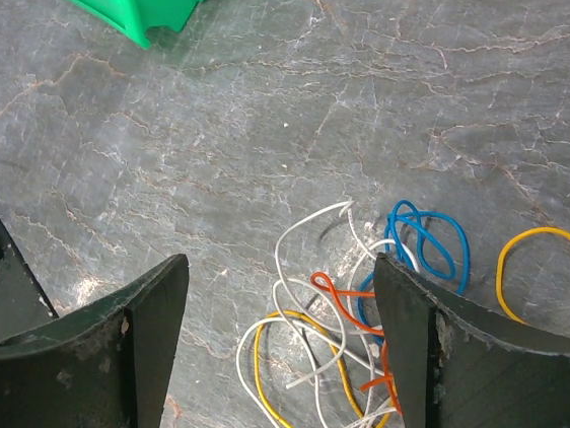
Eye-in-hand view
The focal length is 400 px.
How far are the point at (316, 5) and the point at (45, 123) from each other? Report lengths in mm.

279

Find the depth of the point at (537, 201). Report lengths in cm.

17.0

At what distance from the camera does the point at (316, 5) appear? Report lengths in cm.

24.6

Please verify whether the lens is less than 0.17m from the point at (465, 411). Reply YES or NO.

YES

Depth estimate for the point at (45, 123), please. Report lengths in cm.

37.0

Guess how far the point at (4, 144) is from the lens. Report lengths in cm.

39.9

